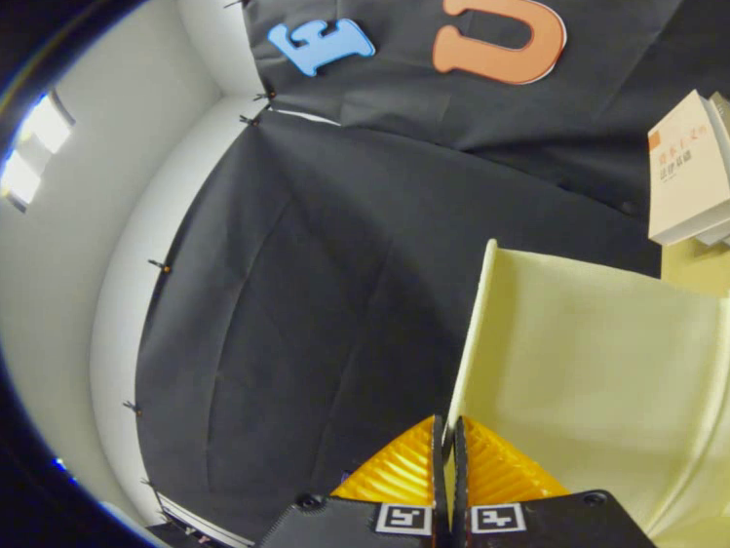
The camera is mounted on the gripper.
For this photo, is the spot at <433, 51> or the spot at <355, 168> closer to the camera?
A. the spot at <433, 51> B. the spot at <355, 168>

A.

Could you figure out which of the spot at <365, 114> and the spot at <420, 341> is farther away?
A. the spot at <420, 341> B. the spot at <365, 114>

B.

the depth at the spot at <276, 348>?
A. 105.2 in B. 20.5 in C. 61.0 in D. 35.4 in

D.

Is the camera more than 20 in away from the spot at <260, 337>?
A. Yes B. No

A.

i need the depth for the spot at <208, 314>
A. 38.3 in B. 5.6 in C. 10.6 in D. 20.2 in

A.

